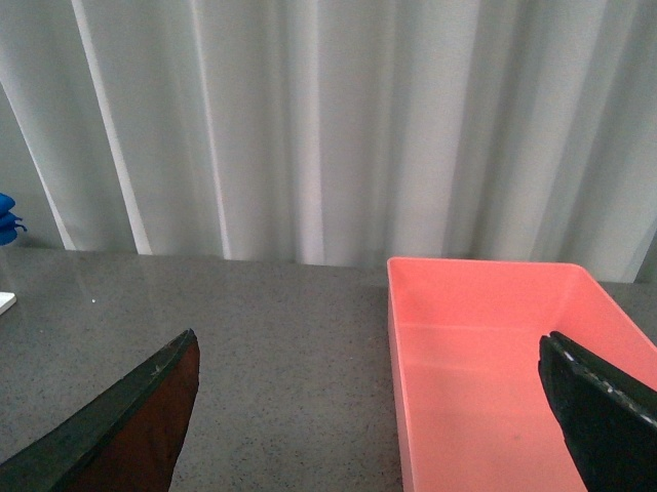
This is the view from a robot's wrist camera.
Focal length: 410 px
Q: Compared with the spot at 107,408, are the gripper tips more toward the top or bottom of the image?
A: The gripper tips are nearer the top of the image than the spot at 107,408.
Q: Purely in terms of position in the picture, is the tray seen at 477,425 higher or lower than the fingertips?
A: The tray seen at 477,425 is lower in the picture.
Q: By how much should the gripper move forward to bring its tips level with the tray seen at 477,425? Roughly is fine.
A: About 0.19m, forward only.
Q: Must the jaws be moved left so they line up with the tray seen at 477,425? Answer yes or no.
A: No.
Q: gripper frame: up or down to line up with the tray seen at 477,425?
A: It's down in the gripper's frame.
